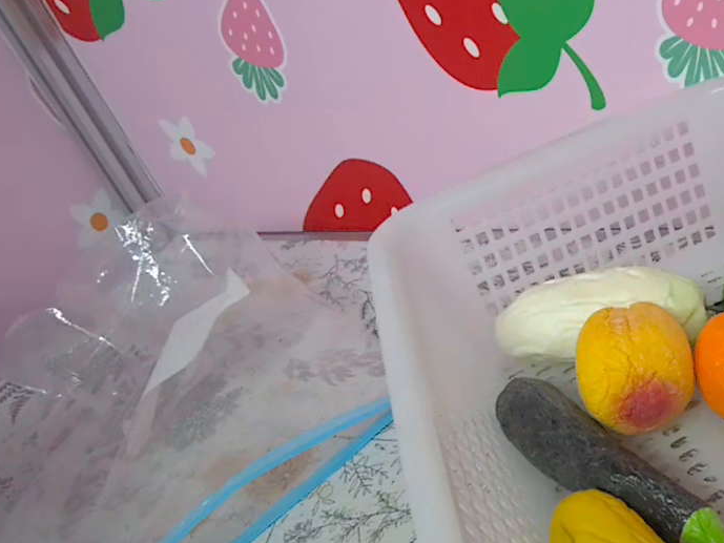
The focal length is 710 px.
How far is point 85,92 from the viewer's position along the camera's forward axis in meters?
0.859

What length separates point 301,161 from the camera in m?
0.746

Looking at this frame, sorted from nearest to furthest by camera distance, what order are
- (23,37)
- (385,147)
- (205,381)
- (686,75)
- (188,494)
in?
(686,75) < (188,494) < (205,381) < (385,147) < (23,37)

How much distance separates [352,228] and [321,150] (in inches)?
3.19

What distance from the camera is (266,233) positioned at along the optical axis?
2.675 ft

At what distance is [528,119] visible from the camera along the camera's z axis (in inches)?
22.05

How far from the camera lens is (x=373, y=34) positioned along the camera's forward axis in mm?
608

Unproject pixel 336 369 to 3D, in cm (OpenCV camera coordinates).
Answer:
(-1.2, 6.7, 54.2)

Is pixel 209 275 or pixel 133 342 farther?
pixel 209 275

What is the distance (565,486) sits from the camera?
0.334 metres

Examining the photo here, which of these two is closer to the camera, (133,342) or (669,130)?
(669,130)

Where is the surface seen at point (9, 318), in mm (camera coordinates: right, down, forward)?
(-321, 45, 828)

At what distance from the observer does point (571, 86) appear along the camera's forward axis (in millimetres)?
520

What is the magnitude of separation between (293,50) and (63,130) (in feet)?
1.013

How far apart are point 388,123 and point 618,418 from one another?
1.271 ft

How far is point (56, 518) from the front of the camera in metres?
0.546

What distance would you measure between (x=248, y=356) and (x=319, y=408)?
0.372ft

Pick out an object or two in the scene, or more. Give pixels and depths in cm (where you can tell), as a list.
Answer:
- dark green cucumber-like toy (590, 459): 31.8 cm
- white mesh basket (569, 202)
